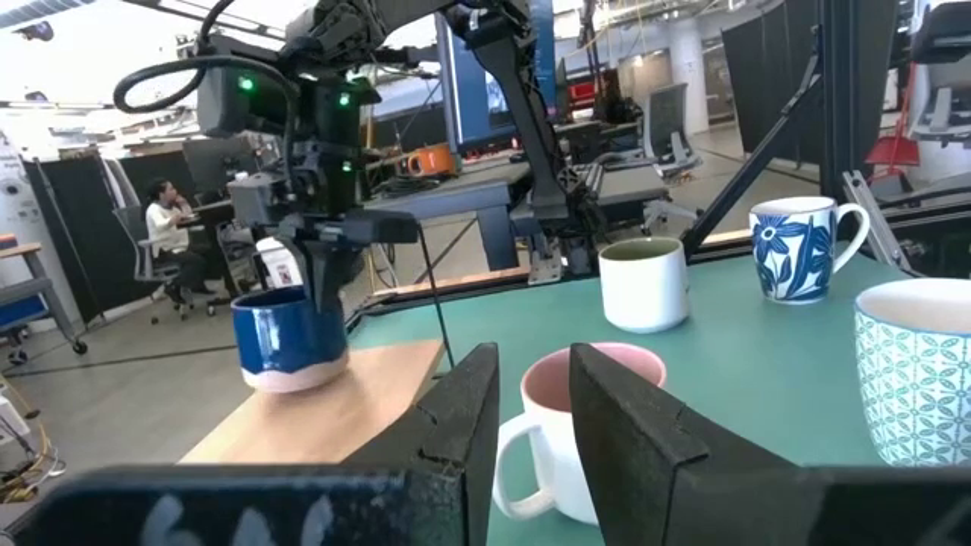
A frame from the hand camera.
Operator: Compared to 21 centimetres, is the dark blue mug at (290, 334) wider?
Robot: nope
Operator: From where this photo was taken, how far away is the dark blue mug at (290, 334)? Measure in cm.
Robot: 48.5
